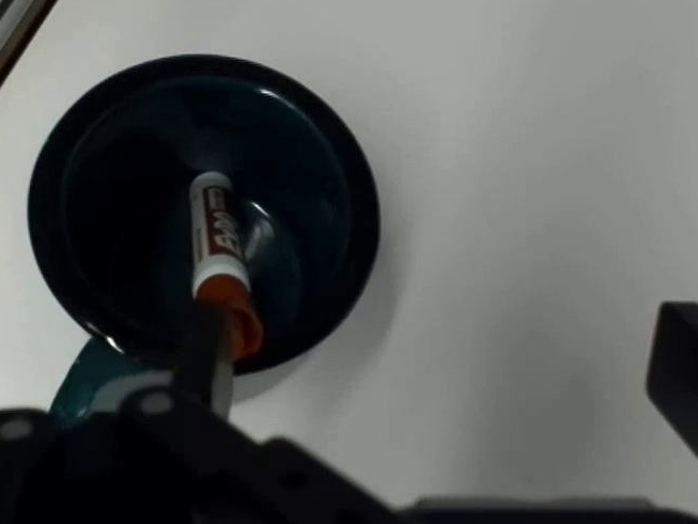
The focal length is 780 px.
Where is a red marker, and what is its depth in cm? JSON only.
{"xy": [217, 250], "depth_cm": 23.5}
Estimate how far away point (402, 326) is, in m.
0.323
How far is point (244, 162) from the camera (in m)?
0.291
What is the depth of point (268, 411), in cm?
30.3
